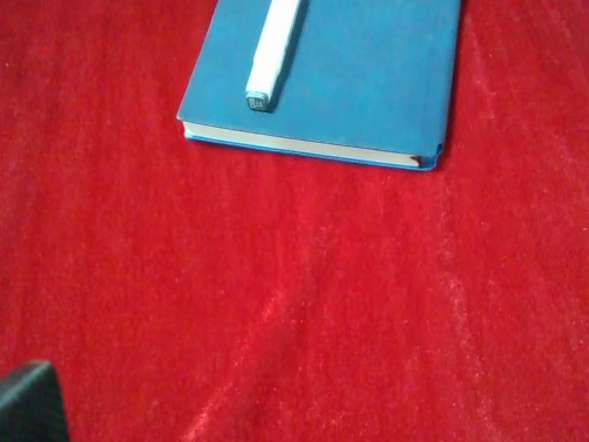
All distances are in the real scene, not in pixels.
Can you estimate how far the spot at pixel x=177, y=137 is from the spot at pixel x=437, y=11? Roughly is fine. 19 centimeters
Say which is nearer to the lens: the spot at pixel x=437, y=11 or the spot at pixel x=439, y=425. The spot at pixel x=439, y=425
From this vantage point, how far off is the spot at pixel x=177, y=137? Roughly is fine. 44 centimeters
